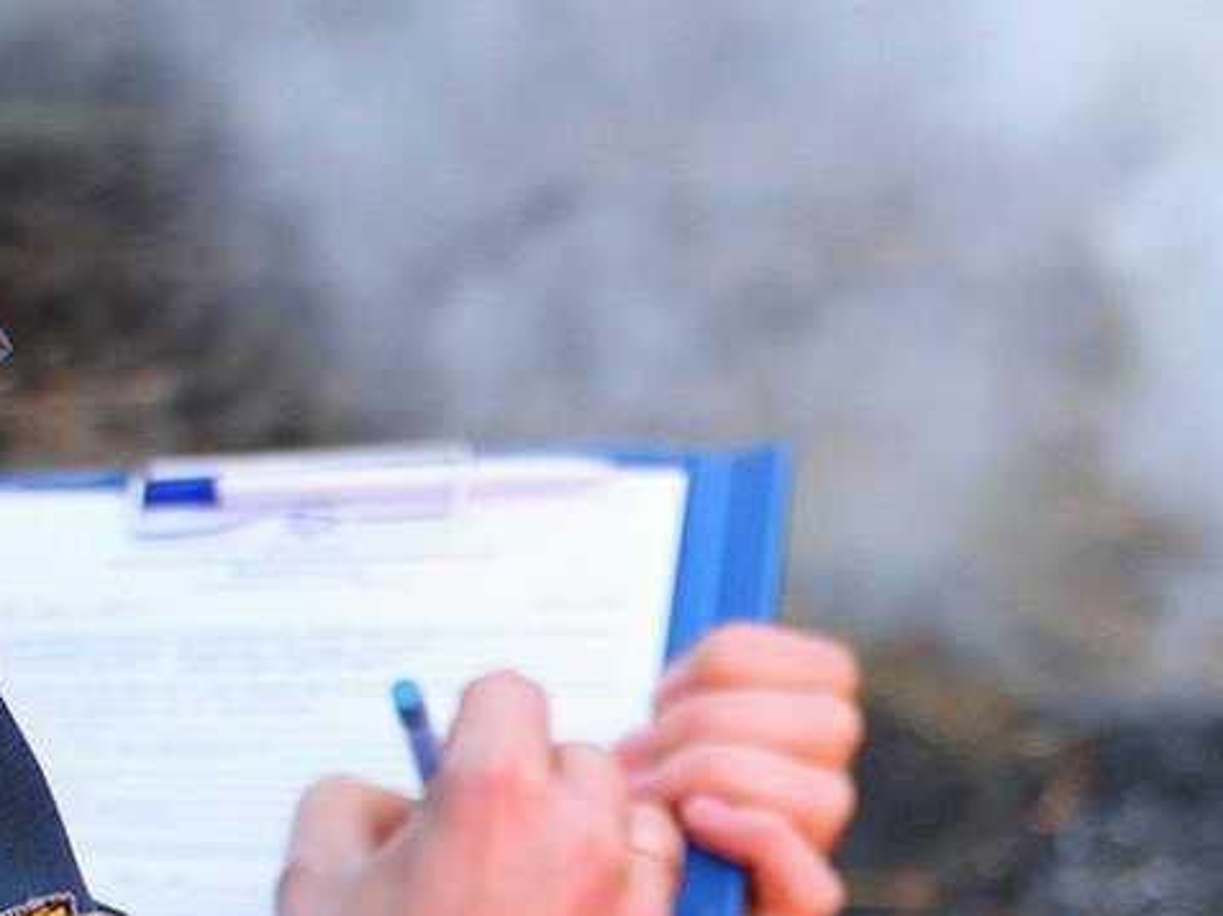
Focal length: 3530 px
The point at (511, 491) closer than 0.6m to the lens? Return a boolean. false
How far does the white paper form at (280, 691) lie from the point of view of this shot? 0.976m
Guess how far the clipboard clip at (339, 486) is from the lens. 1.023m
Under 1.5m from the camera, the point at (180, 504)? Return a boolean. true
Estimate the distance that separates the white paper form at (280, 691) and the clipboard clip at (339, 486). 0.078m
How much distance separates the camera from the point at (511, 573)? 0.992m
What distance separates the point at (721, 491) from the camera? 0.999m
